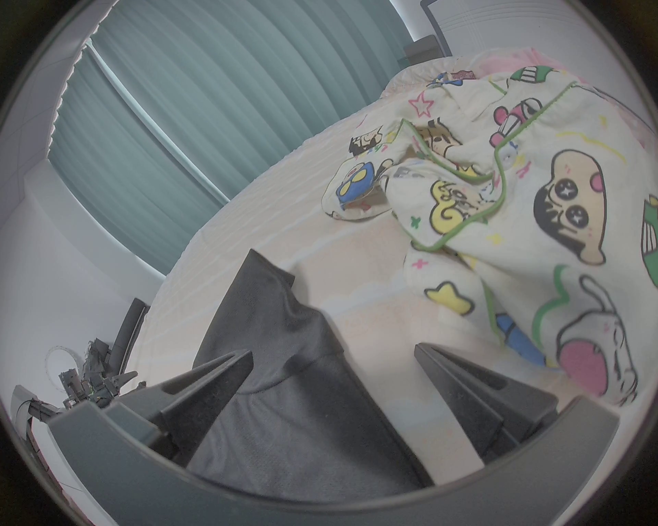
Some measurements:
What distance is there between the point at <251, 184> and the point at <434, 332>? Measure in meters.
1.011
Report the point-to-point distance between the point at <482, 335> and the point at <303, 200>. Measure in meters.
0.289
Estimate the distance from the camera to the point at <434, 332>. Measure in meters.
0.084
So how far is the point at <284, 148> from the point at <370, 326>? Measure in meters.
1.341
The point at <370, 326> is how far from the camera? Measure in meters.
0.106
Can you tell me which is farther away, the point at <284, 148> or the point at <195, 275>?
point at <284, 148>
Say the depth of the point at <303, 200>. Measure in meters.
0.288
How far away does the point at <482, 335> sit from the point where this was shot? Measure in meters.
0.063
